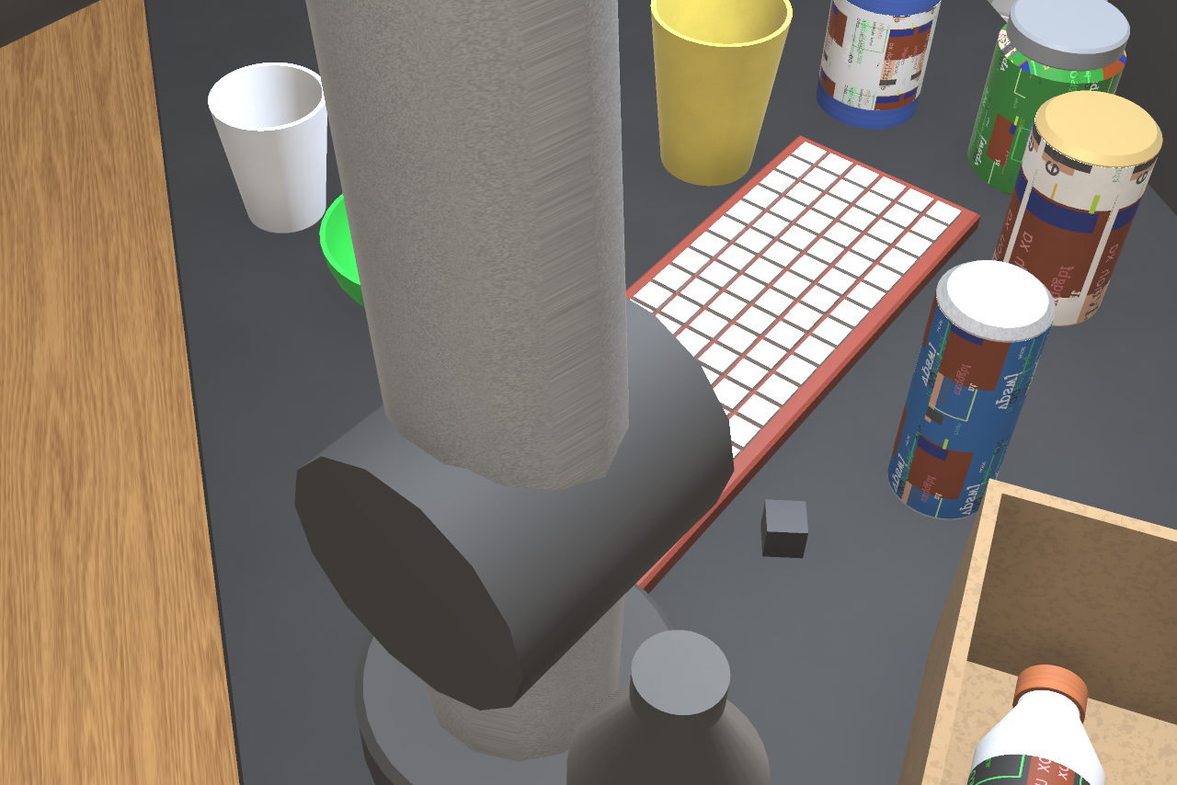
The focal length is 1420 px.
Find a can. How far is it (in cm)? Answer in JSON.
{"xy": [1079, 196], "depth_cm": 74.7}
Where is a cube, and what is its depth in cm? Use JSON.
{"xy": [783, 529], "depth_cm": 68.6}
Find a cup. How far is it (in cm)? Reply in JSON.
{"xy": [714, 82], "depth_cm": 83.3}
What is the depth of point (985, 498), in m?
0.572
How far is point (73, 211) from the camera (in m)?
2.331
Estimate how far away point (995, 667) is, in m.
0.653
